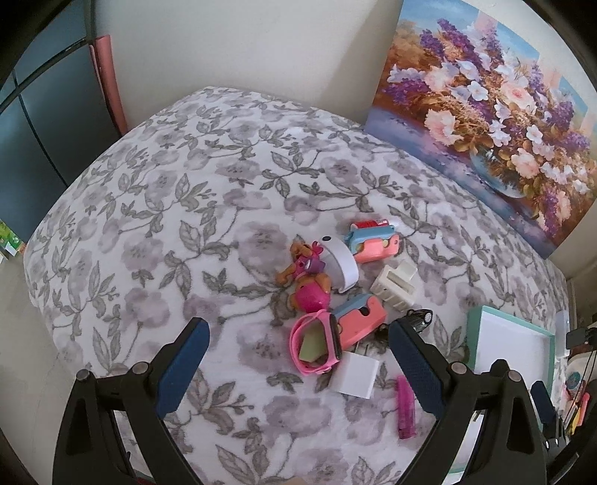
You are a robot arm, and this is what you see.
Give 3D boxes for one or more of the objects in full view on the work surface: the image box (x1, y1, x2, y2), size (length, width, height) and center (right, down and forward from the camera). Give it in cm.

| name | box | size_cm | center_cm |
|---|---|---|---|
| pink smartwatch | [289, 309, 342, 375] | [5.6, 4.3, 4.0] | [1.4, 9.7, 20.2] |

